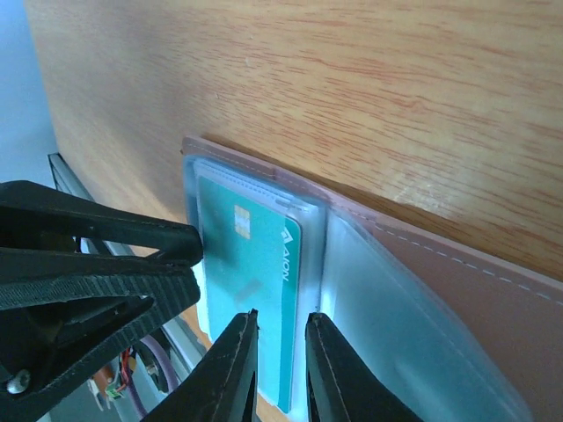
Sideways move to line up with the card holder @ <449, 268>, please.
Answer:
3.7 cm right
Find the gripper displacement, left-right and up-down in the camera view, that aligns it with the teal card @ <251, 241>.
Answer:
1.0 cm left, 1.1 cm up
Please tell me the depth of the card holder @ <449, 268> as seen from the camera.
Answer:
7.6 cm
In the gripper's own coordinates, how far up or down is the card holder @ <449, 268> from its approach axis?
Answer:
2.7 cm up
